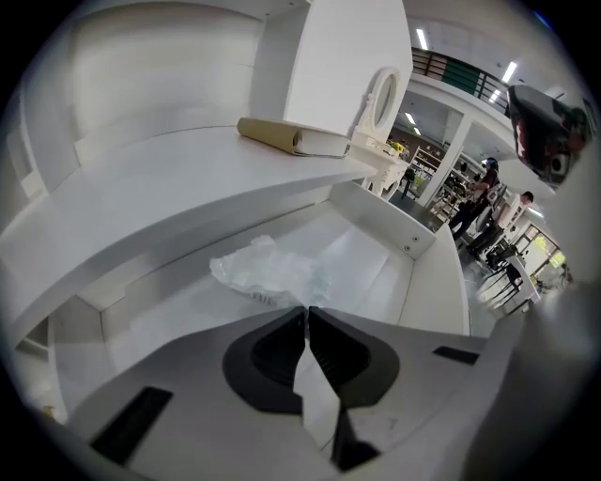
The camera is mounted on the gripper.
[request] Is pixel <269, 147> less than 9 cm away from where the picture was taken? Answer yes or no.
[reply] no
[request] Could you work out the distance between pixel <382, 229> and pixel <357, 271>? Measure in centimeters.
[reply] 16.1 cm
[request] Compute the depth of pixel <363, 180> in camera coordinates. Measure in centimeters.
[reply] 33.4 cm
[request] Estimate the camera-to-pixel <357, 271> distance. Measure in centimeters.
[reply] 22.1 cm
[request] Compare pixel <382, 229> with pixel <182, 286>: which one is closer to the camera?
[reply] pixel <182, 286>
